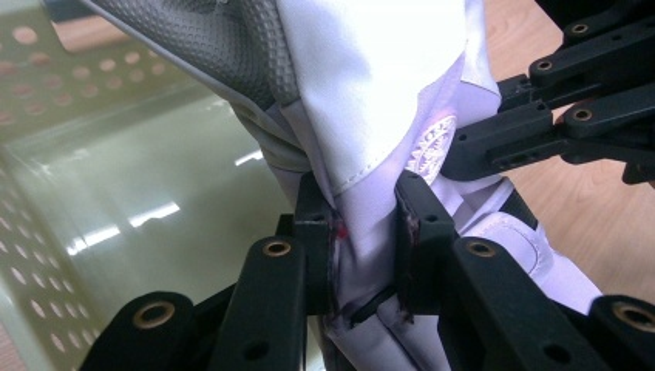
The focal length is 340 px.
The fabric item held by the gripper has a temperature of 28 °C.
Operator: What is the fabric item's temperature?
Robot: The fabric item's temperature is 28 °C.
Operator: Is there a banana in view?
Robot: No, there is no banana in view.
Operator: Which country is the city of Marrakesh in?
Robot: Morocco
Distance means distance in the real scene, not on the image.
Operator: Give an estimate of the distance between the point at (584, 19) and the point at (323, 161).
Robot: 0.129 meters
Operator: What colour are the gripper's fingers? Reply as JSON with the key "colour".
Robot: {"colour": "black"}
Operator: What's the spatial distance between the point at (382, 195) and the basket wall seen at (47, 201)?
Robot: 0.212 meters
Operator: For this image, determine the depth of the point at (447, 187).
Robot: 0.122 meters
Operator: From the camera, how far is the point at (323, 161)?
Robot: 0.076 meters
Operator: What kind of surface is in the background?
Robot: A light wood-look surface.
